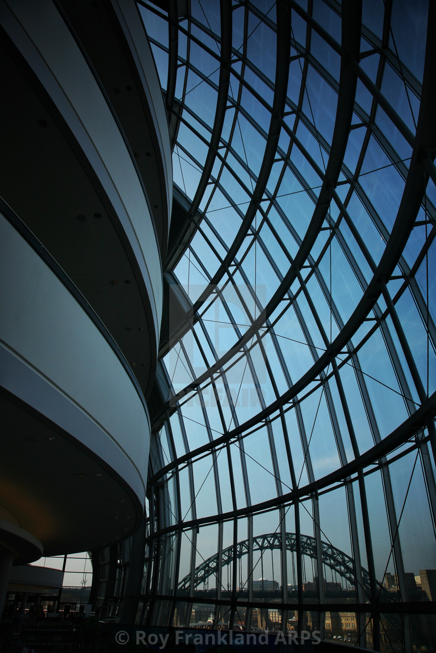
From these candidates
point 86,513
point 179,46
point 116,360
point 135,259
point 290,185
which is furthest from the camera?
point 179,46

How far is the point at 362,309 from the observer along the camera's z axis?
1351 centimetres

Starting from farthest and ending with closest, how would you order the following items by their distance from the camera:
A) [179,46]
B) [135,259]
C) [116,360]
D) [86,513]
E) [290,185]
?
[179,46]
[290,185]
[86,513]
[135,259]
[116,360]

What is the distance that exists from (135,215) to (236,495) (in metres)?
15.7

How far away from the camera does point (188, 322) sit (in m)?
24.2

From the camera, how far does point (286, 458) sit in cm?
1875

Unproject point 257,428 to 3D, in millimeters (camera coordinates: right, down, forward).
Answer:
(1898, 4860, 20328)

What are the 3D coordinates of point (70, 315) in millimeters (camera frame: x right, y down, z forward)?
(-2426, -182, 7020)

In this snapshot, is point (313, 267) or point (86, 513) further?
point (313, 267)

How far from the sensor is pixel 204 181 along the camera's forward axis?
19906mm

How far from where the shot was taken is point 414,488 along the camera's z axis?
11367mm

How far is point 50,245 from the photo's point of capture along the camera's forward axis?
1077cm

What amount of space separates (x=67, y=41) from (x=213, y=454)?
2021 centimetres

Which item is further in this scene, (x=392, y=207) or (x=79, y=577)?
(x=79, y=577)

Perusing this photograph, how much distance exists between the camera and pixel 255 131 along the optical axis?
16234 millimetres

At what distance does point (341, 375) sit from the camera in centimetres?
1536

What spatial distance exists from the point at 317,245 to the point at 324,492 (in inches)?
354

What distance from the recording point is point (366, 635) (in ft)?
38.2

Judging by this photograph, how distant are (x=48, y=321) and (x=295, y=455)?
13830 mm

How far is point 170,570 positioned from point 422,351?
21057 millimetres

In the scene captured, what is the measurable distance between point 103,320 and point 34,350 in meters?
7.85

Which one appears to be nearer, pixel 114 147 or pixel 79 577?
pixel 114 147

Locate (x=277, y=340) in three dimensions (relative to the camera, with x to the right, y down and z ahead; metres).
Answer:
(2.64, 0.63, 18.91)
